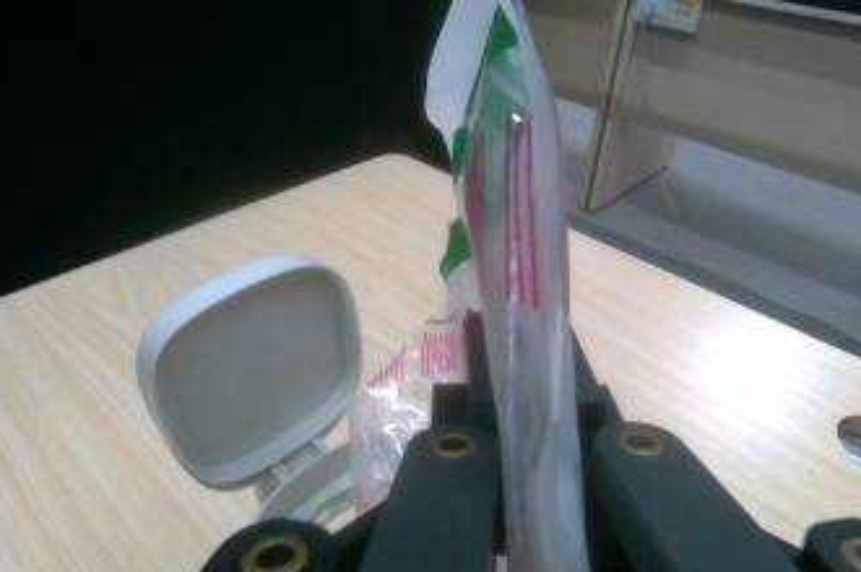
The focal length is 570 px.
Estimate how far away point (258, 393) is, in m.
0.193
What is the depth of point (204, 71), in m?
0.809
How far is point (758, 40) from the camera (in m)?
1.360
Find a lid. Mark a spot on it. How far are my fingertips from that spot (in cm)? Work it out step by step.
Where the fingertips would meet: at (504, 344), depth ≈ 11.2 cm
Lid: at (251, 344), depth ≈ 18.1 cm
Forward = object depth − fingertip depth = 18.1 − 11.2 = 6.9 cm
Right of the fingertips ≈ -7.6 cm
Down from the fingertips ≈ 0.4 cm
Distance = √(forward² + right² + down²) = √(6.9² + (-7.6)² + 0.4²) = 10.3 cm
